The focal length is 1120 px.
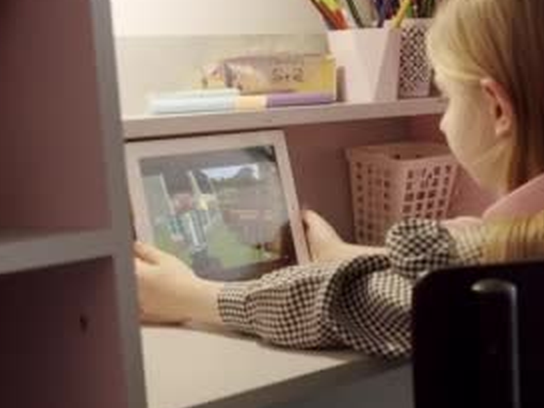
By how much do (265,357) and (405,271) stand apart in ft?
0.49

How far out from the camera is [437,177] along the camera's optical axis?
4.66 ft

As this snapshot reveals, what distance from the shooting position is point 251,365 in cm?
96

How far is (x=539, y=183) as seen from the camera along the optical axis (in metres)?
0.96

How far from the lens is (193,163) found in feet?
4.19

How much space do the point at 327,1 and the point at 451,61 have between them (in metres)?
0.39

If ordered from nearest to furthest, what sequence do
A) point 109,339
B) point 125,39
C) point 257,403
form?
1. point 109,339
2. point 257,403
3. point 125,39

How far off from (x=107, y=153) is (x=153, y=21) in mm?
631

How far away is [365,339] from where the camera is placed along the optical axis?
37.5 inches

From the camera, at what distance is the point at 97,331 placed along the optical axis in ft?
2.41

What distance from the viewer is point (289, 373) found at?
2.98 ft

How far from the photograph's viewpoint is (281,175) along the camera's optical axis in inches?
53.3

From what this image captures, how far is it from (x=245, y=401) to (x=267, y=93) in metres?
0.54

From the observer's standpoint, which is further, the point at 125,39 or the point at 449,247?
the point at 125,39

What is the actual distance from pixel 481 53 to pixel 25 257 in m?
0.50

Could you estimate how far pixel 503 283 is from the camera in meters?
0.64

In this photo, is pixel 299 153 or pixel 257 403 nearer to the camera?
pixel 257 403

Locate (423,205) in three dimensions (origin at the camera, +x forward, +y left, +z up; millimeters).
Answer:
(1420, -192, -1)

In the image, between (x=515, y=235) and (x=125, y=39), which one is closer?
(x=515, y=235)

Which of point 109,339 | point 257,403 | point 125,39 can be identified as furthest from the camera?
point 125,39

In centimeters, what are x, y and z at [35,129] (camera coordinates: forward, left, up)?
(77, 16, 5)

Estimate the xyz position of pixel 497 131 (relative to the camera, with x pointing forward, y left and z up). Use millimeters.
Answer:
(1021, -206, 67)

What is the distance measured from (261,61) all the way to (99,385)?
2.13 ft
